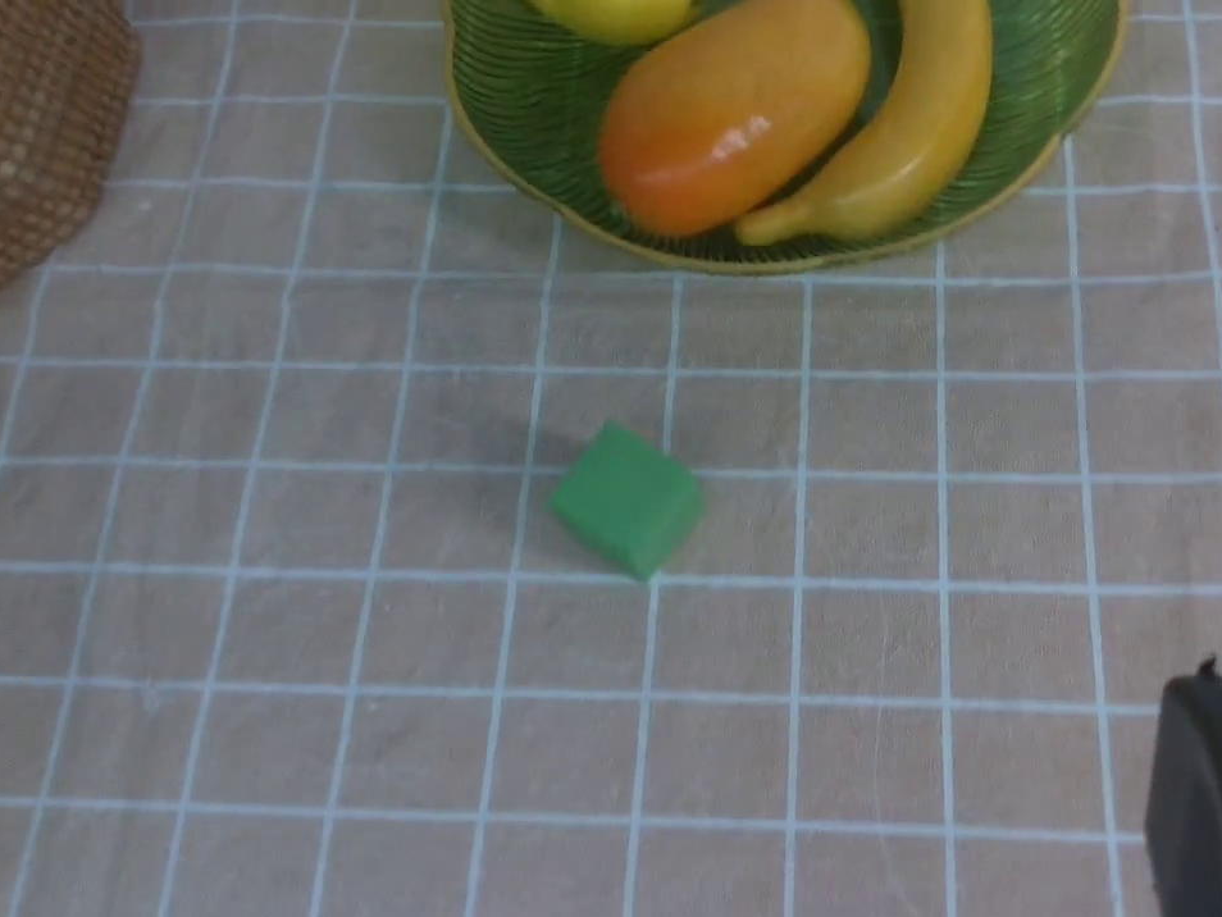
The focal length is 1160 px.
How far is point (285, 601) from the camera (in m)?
0.392
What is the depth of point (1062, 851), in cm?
34.6
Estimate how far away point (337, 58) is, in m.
0.471
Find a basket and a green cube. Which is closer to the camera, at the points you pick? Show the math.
Basket: pixel (32, 55), depth: about 41.2 cm
Green cube: pixel (625, 501), depth: about 36.1 cm
Depths: 36.1 < 41.2
Answer: green cube
